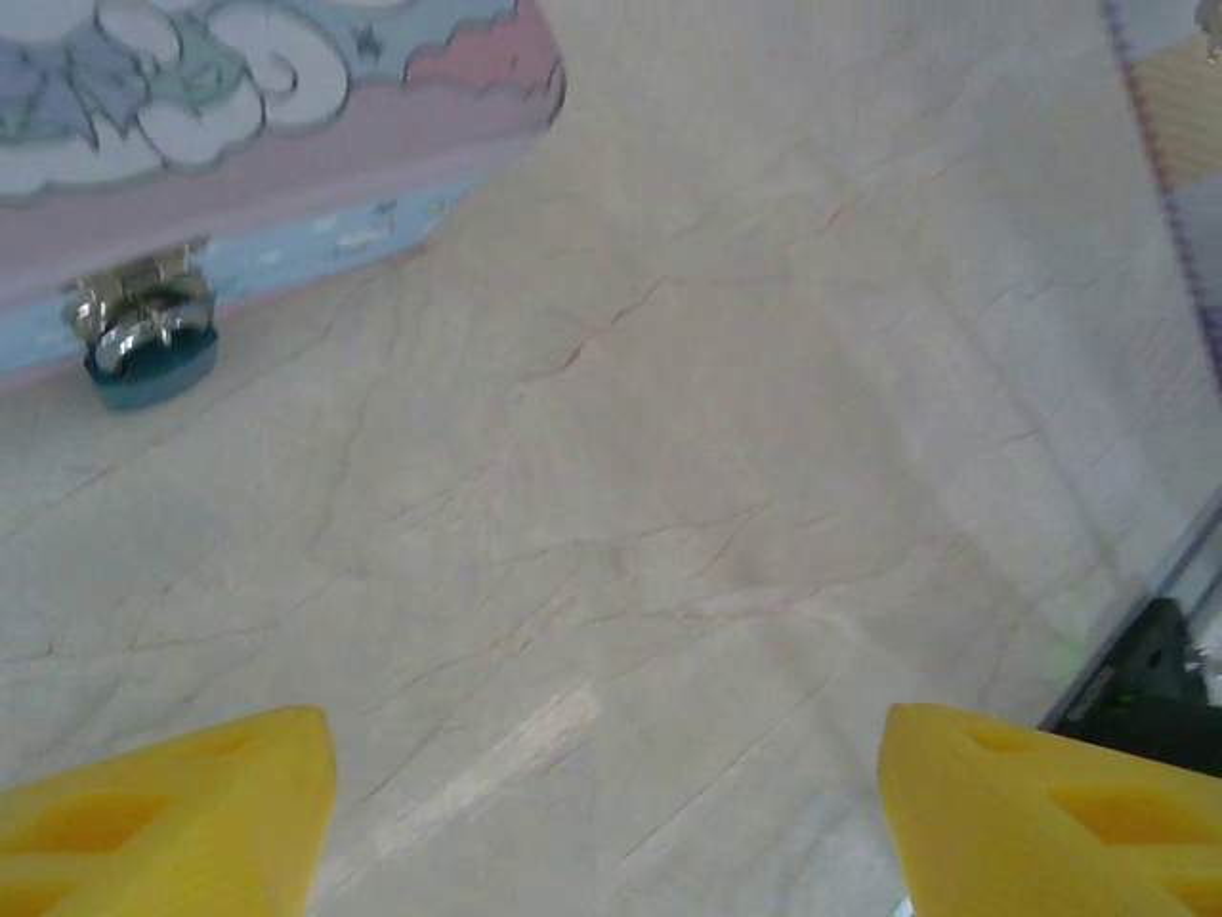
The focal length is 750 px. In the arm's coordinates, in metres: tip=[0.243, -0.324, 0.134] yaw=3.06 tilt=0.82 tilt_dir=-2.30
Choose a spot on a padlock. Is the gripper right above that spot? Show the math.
Padlock: pixel (151, 352)
Where the gripper would land: (356, 666)
Gap right in the picture: about -0.051 m
Gap up in the picture: about 0.065 m
Picture right, in the arm's axes = (cos(yaw), sin(yaw)) = (cos(3.06), sin(3.06)) = (-0.997, 0.082)
Picture up, in the arm's axes = (-sin(yaw), cos(yaw)) = (-0.082, -0.997)
Move = gap right * picture right + gap up * picture up = -0.051 * (-0.997, 0.082) + 0.065 * (-0.082, -0.997) = (0.046, -0.069) m
Target = tip + move = (0.243, -0.324) + (0.046, -0.069) = (0.289, -0.393) m
Distance to move = sqrt(0.046^2 + (-0.069)^2) = 0.083 m
Lined up (within 0.02 m)? 0.083 >= 0.02, so no
